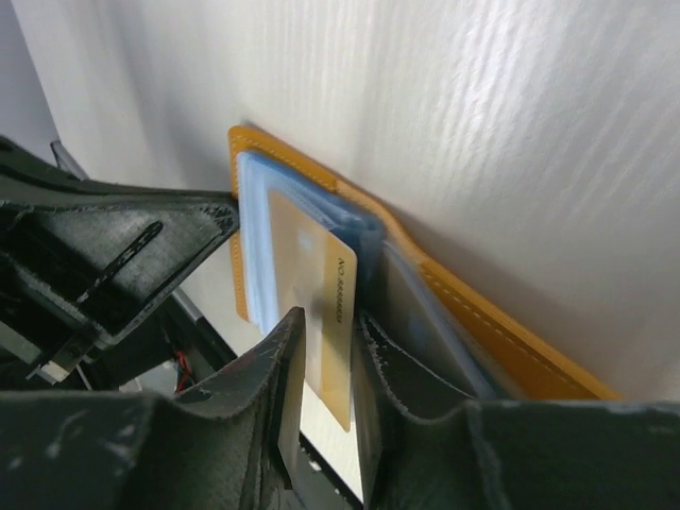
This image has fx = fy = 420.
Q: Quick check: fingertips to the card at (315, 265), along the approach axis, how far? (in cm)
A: 0.7 cm in the pointing direction.
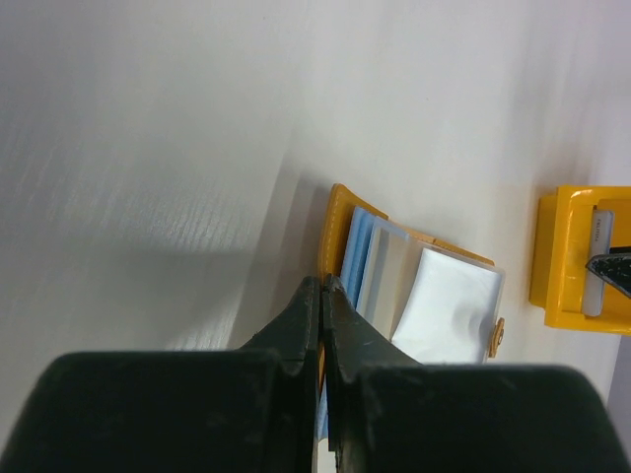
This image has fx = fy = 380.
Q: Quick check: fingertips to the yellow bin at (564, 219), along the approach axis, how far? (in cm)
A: 13.3 cm in the pointing direction.
